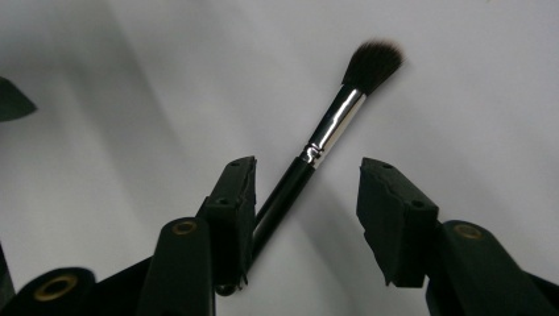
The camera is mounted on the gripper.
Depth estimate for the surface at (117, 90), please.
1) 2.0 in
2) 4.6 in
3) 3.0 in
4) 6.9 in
4) 6.9 in
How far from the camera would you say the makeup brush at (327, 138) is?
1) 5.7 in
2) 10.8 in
1) 5.7 in
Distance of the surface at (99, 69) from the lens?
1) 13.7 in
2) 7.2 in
2) 7.2 in
